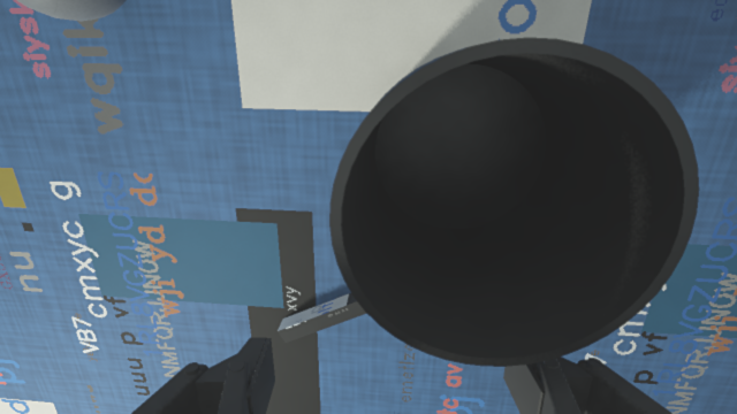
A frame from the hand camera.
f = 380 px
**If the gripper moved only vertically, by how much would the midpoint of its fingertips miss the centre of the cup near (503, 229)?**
Roughly 0.076 meters

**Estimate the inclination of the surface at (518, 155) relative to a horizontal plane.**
Roughly 0 deg

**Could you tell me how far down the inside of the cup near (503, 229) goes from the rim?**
Roughly 0.083 meters

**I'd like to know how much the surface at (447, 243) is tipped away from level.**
Roughly 87 deg

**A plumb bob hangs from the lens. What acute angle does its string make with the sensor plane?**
Roughly 68 deg

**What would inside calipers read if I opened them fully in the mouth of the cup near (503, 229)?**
Roughly 0.082 meters

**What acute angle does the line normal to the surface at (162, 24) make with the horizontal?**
Roughly 90 deg

